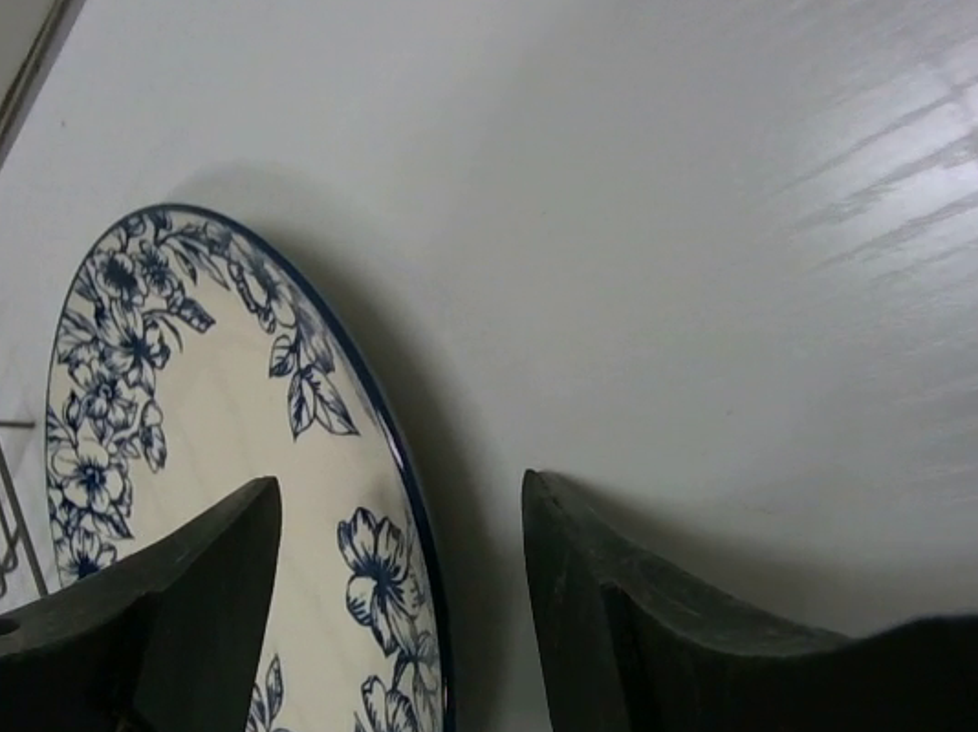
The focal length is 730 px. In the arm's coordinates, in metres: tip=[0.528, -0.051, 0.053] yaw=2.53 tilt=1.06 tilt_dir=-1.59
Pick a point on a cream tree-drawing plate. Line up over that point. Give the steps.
Cream tree-drawing plate: at (206, 372)
Where the gripper would land: (405, 487)
Offset right in the image ≈ -0.098 m
Offset up in the image ≈ 0.022 m
Image right, in the arm's axes = (cos(yaw), sin(yaw)) = (cos(2.53), sin(2.53)) = (-0.819, 0.574)
Image up, in the arm's axes = (-sin(yaw), cos(yaw)) = (-0.574, -0.819)
Move = offset right × image right + offset up × image up = -0.098 × (-0.819, 0.574) + 0.022 × (-0.574, -0.819) = (0.068, -0.074) m
Goal = tip + move = (0.528, -0.051) + (0.068, -0.074) = (0.596, -0.125) m
Distance to move = √(0.068² + (-0.074)²) = 0.100 m
Lined up before the move (within 0.02 m)? 0.100 ≥ 0.02, so no
